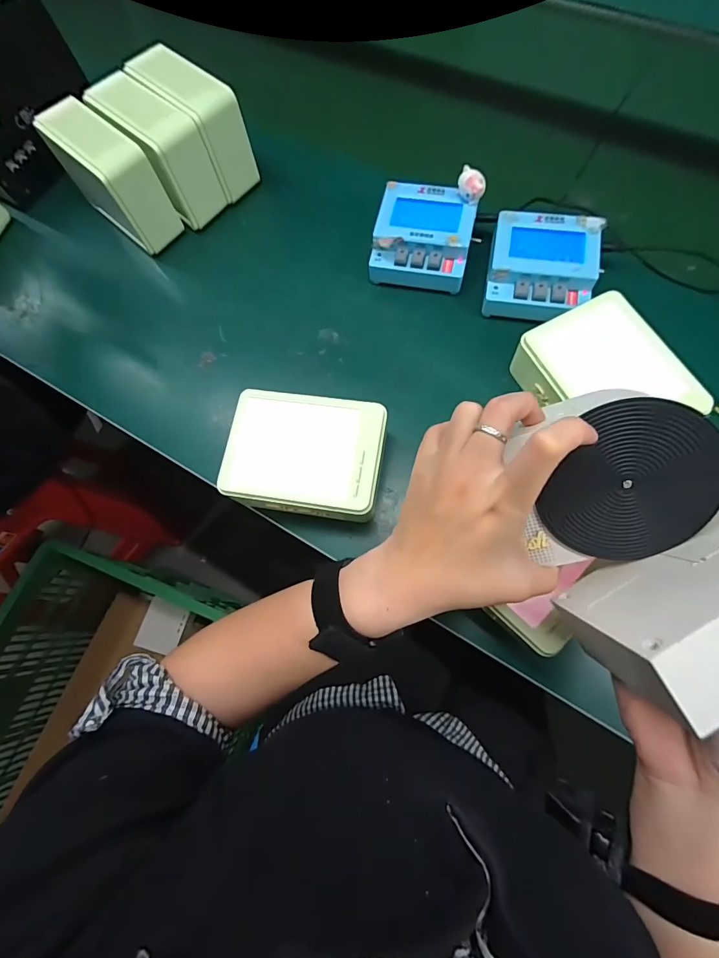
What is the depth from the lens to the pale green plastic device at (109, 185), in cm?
48.2
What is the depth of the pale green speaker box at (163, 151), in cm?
49.2
